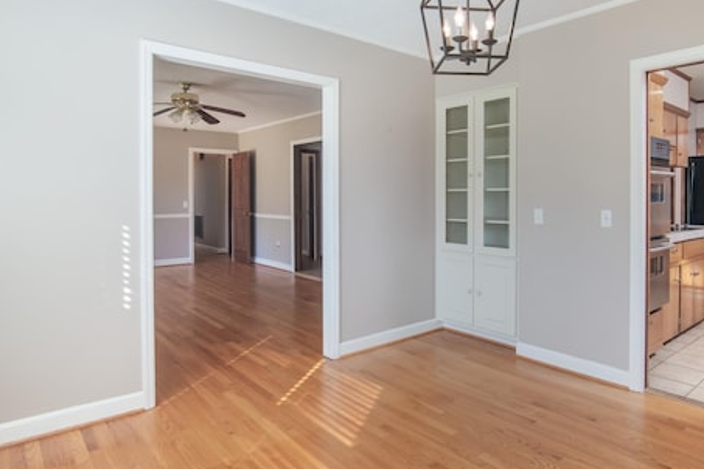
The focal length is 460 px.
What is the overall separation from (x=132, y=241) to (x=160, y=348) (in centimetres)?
153

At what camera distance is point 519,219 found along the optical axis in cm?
357

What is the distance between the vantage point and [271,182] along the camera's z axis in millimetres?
8369

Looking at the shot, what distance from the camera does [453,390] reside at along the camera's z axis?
309 centimetres

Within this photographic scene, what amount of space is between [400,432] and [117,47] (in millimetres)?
2723

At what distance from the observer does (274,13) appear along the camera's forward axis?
324 cm

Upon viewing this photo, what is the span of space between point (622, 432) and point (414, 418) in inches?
45.3

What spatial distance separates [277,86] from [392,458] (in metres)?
4.35

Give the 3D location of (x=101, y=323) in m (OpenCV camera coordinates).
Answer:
(-1.41, 0.50, 2.88)

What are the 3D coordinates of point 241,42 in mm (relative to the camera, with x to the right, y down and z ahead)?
(-732, -1308, 3139)

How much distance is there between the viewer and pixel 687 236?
377cm

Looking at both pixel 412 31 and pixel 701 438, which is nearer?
pixel 701 438

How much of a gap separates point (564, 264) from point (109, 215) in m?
3.03

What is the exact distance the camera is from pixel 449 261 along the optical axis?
4.33m

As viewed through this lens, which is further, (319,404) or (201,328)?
(201,328)

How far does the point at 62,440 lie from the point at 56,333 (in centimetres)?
56

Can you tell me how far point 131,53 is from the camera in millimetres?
2811

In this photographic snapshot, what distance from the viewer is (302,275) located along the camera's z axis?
24.5 feet

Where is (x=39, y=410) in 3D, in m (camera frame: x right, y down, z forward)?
(-1.65, 0.93, 2.76)

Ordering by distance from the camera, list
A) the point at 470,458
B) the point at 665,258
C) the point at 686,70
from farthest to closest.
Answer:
the point at 686,70
the point at 665,258
the point at 470,458

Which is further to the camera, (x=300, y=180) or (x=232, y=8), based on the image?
(x=300, y=180)

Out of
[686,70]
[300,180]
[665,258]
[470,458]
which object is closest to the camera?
[470,458]

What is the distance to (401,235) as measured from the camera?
4.15 metres
